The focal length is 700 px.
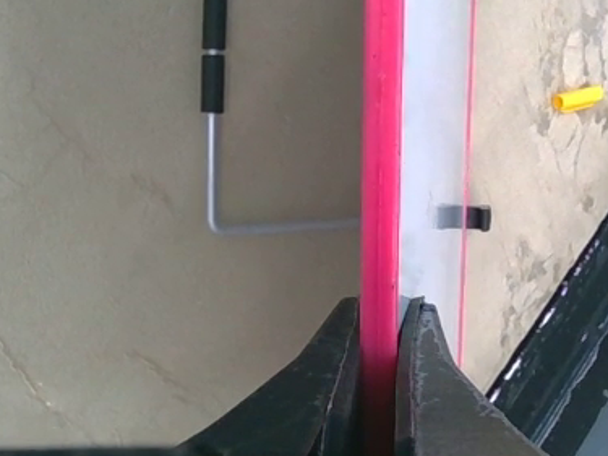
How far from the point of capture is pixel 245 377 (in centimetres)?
36.9

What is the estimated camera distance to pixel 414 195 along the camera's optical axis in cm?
12.6

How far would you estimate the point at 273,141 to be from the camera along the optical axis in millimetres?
353

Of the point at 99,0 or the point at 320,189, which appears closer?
the point at 99,0

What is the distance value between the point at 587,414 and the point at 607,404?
0.088 feet

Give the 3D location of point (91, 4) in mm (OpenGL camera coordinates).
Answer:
(-86, 93, -302)

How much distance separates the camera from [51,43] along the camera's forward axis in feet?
0.978

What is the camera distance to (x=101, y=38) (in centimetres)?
30.6

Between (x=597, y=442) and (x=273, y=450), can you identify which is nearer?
(x=273, y=450)

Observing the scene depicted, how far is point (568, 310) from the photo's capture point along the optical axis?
1.608 feet

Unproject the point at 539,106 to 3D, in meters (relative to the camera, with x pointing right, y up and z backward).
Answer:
(0.157, 0.081, -0.444)

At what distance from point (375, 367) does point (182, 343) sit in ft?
0.810

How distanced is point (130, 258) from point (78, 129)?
6.1 centimetres

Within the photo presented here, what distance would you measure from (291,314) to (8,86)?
16.9cm

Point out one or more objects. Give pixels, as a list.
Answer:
- grey wire stand (219, 67)

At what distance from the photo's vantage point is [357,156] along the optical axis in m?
0.380

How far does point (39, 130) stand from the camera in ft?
0.990

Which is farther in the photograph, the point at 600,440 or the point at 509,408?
the point at 600,440
